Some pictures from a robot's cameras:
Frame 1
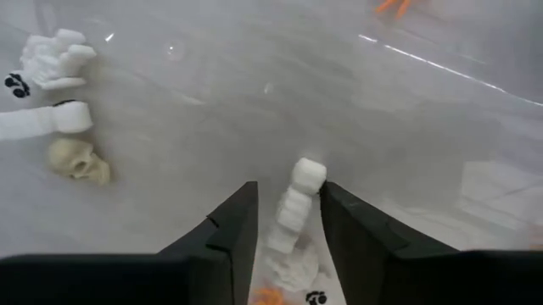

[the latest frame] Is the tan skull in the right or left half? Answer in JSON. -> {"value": "left"}
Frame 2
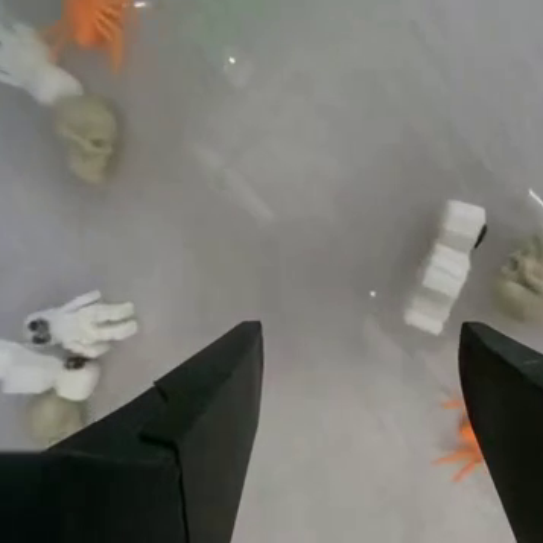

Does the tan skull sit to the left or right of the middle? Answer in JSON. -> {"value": "right"}
